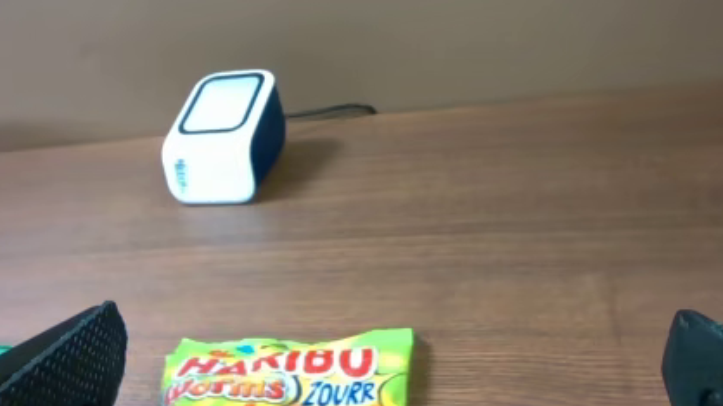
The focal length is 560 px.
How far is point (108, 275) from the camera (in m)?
0.446
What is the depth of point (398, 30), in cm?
60.1
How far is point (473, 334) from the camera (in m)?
0.334
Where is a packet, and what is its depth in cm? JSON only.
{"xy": [251, 389], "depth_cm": 27.7}
